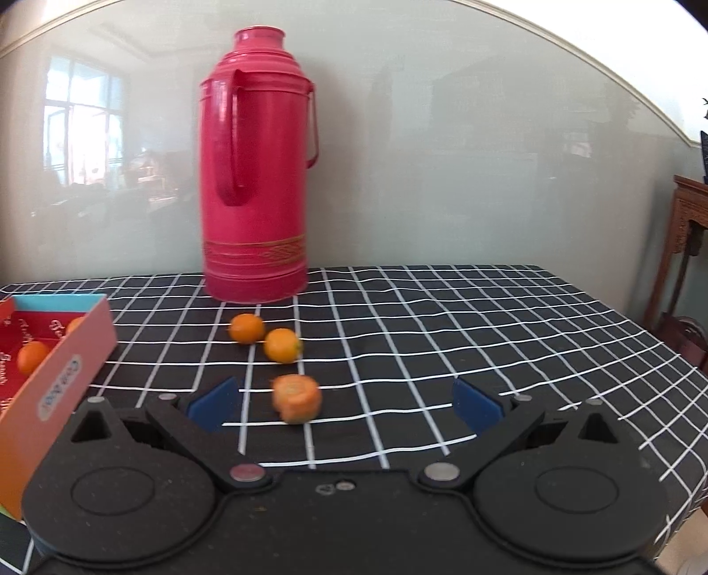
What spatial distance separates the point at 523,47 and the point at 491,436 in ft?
2.41

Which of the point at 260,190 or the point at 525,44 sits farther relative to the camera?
the point at 525,44

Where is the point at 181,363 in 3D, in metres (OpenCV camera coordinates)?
(-0.154, 0.059, 0.276)

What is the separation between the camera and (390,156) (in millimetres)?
501

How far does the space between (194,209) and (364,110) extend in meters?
0.32

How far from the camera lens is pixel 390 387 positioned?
0.872ft

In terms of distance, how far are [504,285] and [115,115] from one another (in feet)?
2.34

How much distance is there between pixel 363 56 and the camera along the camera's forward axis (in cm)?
42.6

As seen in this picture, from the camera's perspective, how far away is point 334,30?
0.40 m

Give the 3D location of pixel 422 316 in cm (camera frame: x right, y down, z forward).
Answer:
(9.2, 2.0, 38.7)

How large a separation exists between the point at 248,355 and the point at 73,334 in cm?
16.6

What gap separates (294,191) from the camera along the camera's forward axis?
0.38m

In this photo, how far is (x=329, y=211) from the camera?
1.701ft

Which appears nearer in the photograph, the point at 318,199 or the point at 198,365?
the point at 198,365

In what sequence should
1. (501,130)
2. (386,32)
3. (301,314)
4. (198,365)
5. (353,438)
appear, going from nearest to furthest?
(353,438), (198,365), (301,314), (386,32), (501,130)

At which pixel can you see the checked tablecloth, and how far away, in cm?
(487, 336), 34.7 cm

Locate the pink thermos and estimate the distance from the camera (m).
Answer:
(255,177), 0.340 m

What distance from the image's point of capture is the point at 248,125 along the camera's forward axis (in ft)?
1.01

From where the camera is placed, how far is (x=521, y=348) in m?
0.32
